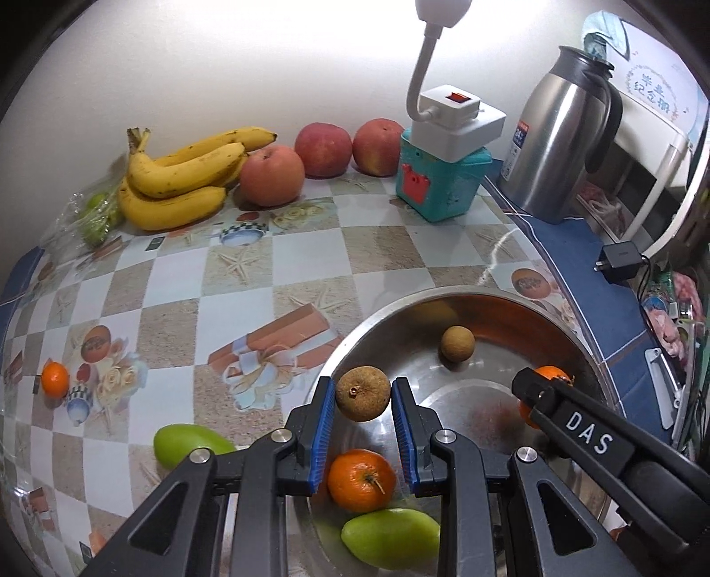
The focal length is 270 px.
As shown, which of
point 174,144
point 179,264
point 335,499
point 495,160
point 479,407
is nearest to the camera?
point 335,499

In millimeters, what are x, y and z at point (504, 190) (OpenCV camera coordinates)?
(212, -179, 331)

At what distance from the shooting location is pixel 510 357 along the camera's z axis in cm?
18.8

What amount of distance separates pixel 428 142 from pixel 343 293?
0.146m

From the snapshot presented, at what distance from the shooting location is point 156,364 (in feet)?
0.551

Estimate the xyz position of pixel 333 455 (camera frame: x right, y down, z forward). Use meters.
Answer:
(-0.015, 0.081, 0.139)

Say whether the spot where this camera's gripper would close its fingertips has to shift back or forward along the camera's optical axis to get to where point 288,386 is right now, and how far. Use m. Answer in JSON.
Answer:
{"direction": "forward", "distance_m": 0.041}

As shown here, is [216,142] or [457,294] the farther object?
[216,142]

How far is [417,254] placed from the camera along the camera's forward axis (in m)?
0.241

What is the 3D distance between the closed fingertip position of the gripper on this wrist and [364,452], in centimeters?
4.0

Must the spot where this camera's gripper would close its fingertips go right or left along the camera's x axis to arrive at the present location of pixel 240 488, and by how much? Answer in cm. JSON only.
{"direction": "left", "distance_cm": 2.9}

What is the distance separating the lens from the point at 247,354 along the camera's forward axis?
18.0 centimetres

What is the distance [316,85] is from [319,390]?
1.254 feet

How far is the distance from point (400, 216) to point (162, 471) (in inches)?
12.28

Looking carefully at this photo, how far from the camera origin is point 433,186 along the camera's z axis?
0.235m

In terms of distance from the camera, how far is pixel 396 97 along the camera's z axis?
0.303m

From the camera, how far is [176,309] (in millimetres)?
194

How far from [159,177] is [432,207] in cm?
29.8

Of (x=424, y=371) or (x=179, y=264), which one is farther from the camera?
(x=179, y=264)

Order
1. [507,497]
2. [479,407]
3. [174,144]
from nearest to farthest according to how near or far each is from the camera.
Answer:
[507,497]
[479,407]
[174,144]

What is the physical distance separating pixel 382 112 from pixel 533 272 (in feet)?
0.981

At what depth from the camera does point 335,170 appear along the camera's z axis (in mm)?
299

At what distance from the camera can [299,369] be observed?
178 millimetres

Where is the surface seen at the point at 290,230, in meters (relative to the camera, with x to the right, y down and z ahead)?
(-0.066, -0.079, 0.248)

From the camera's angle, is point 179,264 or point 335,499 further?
point 179,264

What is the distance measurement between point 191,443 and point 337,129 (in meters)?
0.344

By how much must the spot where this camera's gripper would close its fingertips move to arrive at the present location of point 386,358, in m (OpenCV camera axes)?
(0.018, -0.005, 0.044)
